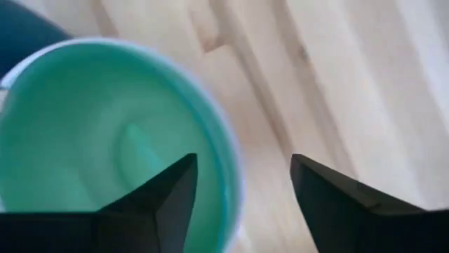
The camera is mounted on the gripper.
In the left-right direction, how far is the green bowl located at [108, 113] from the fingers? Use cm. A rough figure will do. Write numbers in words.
left: eleven centimetres
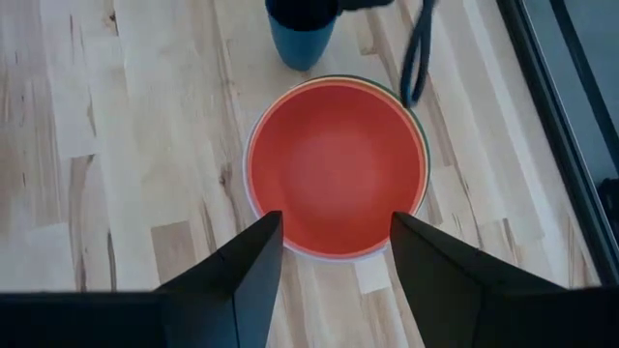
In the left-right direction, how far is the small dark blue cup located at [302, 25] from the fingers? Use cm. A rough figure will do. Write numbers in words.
left: two centimetres
